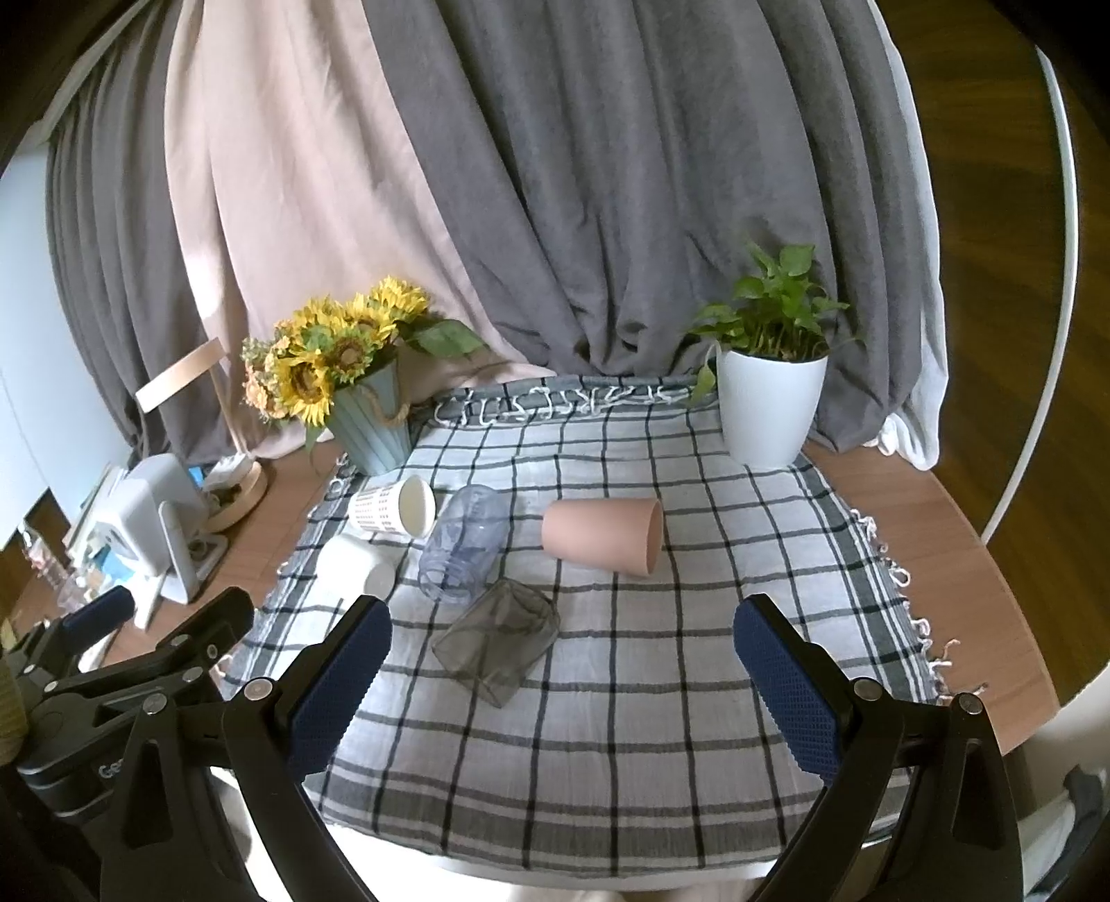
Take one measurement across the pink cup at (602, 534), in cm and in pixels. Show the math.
Actual span ≈ 6.7 cm
Edges: (602, 499), (602, 570)
Apparent span = 570 − 499 = 71 px
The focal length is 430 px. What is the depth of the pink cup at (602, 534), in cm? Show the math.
Depth = focal length × actual span ÷ apparent span = 430 × 6.7 ÷ 71 = 40.6 cm
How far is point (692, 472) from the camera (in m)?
0.513
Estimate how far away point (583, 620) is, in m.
0.369
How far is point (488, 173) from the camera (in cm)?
43.2
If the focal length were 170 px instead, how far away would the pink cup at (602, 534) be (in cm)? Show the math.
Depth = focal length × actual span ÷ apparent span = 170 × 6.7 ÷ 71 = 16.0 cm
